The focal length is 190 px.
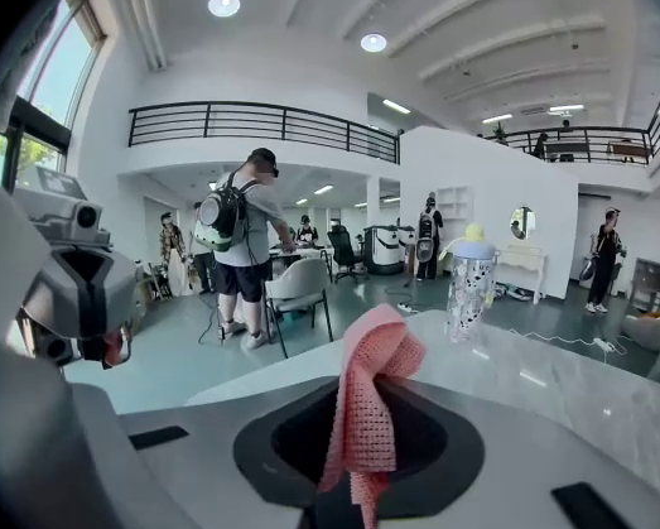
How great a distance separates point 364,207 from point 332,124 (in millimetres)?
2471

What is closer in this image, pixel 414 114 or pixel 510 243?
pixel 510 243

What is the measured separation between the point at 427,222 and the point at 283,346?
2.916 m

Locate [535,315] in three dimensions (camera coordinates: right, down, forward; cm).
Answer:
(257.7, 59.8, 151.5)

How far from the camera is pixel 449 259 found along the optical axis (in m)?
3.455

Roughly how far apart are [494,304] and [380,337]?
2.992m

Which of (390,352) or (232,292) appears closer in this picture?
(390,352)

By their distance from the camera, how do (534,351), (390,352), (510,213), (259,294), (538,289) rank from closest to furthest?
(390,352), (534,351), (259,294), (538,289), (510,213)

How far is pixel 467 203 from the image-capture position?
9.837ft

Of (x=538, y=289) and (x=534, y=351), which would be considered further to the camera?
(x=538, y=289)

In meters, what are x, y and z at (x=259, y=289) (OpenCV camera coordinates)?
(-0.595, 0.204, 1.572)

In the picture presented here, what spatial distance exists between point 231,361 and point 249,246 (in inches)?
35.90

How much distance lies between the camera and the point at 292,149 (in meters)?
3.579

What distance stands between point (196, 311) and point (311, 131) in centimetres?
395.0

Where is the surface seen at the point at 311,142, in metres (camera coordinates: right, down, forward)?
(-0.464, -2.584, 3.745)

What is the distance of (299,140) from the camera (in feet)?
11.955

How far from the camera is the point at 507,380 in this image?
0.190 m

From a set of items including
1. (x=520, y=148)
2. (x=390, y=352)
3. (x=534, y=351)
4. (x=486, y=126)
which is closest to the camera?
(x=390, y=352)

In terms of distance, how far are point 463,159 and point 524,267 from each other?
2.357 metres

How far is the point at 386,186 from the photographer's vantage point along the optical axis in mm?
4783

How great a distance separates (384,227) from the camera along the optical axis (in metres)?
3.871

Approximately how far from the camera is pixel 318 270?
1325 millimetres

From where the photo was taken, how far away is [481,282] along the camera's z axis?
266 mm
